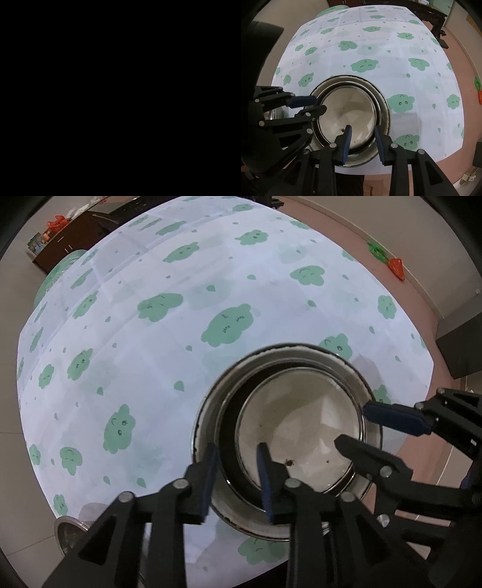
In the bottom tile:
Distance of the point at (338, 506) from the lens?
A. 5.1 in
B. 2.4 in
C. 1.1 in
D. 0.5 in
B. 2.4 in
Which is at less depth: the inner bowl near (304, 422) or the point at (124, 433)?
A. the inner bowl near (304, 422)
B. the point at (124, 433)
A. the inner bowl near (304, 422)
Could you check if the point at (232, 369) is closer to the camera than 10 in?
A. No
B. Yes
B. Yes
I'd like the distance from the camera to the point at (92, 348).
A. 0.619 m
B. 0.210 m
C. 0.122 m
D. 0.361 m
B. 0.210 m
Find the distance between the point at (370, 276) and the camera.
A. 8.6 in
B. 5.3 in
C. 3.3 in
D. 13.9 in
A. 8.6 in
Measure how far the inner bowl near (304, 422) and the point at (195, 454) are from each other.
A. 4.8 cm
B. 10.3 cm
B. 10.3 cm
